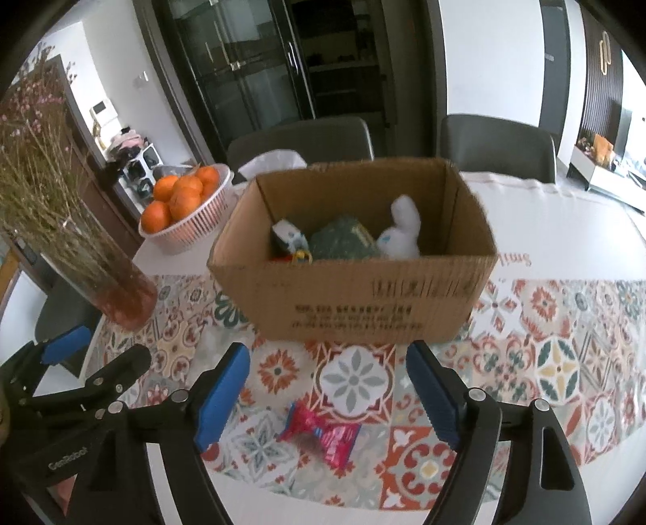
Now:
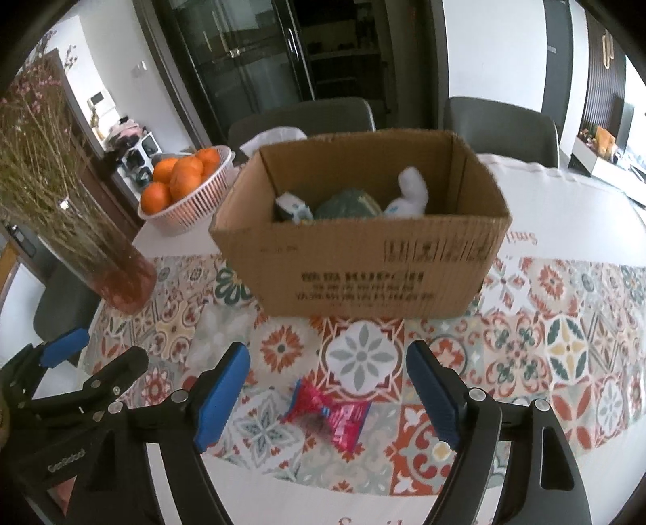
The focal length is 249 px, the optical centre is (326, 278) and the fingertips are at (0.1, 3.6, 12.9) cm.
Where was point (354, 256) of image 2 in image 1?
[344, 293]
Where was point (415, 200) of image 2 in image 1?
[407, 230]
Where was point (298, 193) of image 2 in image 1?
[294, 220]
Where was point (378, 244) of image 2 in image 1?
[367, 283]
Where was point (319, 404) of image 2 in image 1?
[312, 425]
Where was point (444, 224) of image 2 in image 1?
[430, 265]
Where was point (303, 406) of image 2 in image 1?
[297, 427]
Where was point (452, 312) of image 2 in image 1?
[442, 338]
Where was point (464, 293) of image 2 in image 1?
[452, 323]
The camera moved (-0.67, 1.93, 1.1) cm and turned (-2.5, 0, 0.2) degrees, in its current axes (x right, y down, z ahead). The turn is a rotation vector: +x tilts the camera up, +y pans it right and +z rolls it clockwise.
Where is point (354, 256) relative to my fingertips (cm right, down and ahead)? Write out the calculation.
In image 1: (344, 293)
Lens distortion: small
Corrected for the turn = (344, 293) rotated by (2.5, 0, -0.2) degrees = (344, 282)
Disparity in y = 282 - 256 = 26 px
Pixels from centre = 282 - 278 = 4 px
Depth = (focal length · move down - pixels from centre · move ahead) / disparity = (249 · 1.93 - 4 · 1.1) / 26 = (480.57 - 4.4) / 26 = 476.17 / 26 = 18.3 cm
Right of the camera = (x - centre x) · depth / focal length = (354 - 326) · 18.3 / 249 = 2.1 cm
Down from the camera = (y - centre y) · depth / focal length = (256 - 278) · 18.3 / 249 = -1.6 cm
From the fingertips = (right, down, depth) - fingertips = (2.1, -1.6, 18.3) - (0.1, 3.6, 12.9) = (2.0, -5.2, 5.4) cm
If I closed now, would that point be between the fingertips? no
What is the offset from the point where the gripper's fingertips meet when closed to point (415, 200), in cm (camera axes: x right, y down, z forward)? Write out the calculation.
In image 1: (407, 230)
Lens distortion: too large to triangulate
Depth ≈ 24.8 cm
Right of the camera ≈ 9.5 cm
Down from the camera ≈ -8.4 cm
From the fingertips = (right, down, depth) - fingertips = (9.5, -8.4, 24.8) - (0.1, 3.6, 12.9) = (9.4, -12.0, 11.9) cm
If I closed now, would that point be between the fingertips? no
